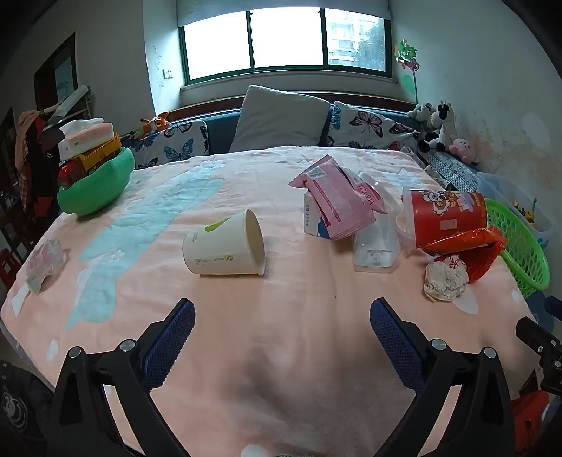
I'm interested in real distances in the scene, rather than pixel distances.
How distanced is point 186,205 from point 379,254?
1.150 feet

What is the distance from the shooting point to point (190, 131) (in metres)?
1.112

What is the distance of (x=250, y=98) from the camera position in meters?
1.050

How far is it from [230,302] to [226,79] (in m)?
1.976

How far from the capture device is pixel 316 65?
1504 mm

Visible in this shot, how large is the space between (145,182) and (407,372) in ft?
2.164

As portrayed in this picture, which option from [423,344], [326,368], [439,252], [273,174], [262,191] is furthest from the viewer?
[273,174]

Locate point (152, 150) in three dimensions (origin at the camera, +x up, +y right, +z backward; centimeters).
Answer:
(56.0, -80.4, -110.6)

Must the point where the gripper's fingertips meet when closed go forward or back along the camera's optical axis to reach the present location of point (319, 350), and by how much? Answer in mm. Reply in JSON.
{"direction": "forward", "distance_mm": 45}

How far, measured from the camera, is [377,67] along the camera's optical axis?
1460 millimetres

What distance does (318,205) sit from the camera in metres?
0.237

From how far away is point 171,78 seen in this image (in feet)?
4.260

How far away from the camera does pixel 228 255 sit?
217mm

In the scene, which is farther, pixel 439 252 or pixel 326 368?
pixel 439 252

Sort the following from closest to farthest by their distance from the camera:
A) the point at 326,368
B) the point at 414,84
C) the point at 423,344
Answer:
the point at 423,344 → the point at 326,368 → the point at 414,84

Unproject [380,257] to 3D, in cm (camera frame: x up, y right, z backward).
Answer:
(-2.0, 11.4, -22.6)

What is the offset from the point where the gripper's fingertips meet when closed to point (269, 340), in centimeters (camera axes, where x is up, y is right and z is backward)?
(-6.0, -1.0, -5.6)

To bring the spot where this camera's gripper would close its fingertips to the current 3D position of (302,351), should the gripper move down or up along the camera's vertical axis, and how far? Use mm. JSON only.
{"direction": "down", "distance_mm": 66}

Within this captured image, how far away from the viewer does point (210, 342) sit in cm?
18.7

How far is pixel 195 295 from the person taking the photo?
0.761 feet

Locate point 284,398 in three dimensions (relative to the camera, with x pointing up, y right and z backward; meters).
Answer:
(-0.131, 0.004, -0.144)

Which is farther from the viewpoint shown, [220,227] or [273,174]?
[273,174]

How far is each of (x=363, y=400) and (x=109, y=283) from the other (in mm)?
356

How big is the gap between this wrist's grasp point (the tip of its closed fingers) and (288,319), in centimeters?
8.5

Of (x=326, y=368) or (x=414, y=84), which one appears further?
(x=414, y=84)

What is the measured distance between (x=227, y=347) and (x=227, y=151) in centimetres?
126.0

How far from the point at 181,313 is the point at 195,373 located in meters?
0.114
